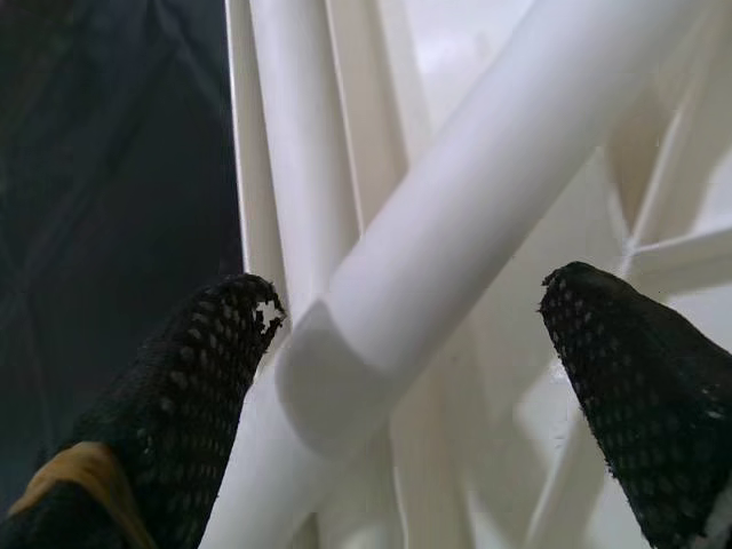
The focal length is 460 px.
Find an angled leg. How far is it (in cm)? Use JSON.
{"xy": [480, 184], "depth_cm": 9.8}
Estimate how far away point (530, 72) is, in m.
0.10
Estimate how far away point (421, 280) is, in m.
0.10
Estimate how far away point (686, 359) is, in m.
0.06
